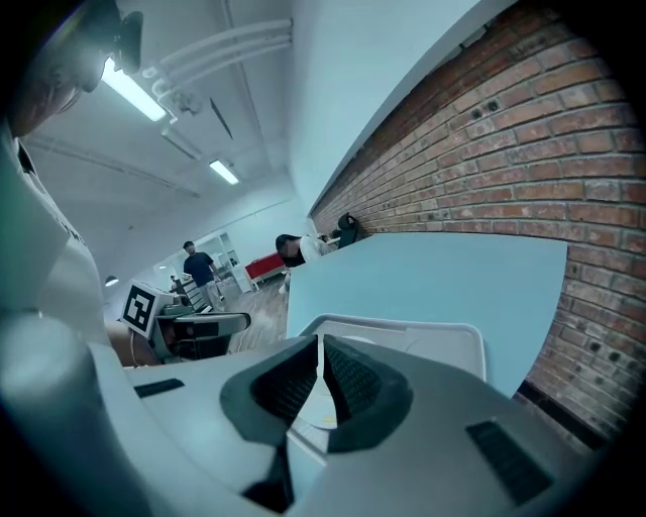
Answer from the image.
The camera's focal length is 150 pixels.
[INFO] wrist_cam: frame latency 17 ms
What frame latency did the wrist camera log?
The log gives a frame latency of 17 ms.
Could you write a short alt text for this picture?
A wide-angle view past dark gripper jaws shows a pale blue tabletop beside a brick wall, with people in a bright room behind.
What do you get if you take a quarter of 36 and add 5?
You get 14, since a quarter of 36 is 9 and 9 plus 5 is 14.
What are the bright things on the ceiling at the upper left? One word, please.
Lights
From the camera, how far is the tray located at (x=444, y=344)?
approx. 0.17m
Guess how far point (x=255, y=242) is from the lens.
approx. 4.20m
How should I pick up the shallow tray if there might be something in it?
Hold it by opposite edges with both hands and keep it level so nothing slides out.
